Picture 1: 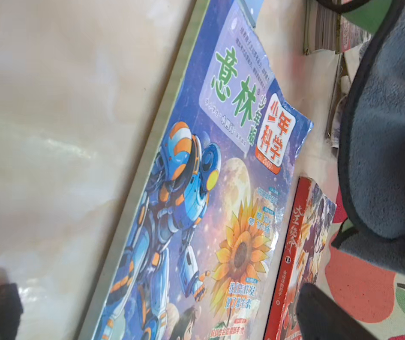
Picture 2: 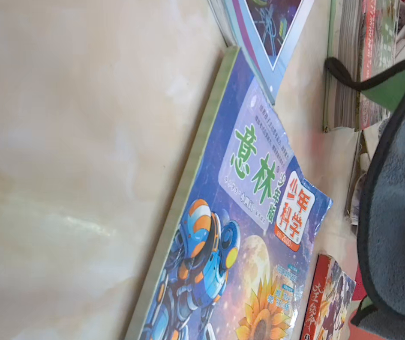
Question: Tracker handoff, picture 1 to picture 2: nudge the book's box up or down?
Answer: down

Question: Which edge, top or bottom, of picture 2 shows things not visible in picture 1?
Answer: top

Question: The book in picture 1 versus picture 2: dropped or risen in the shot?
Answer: risen

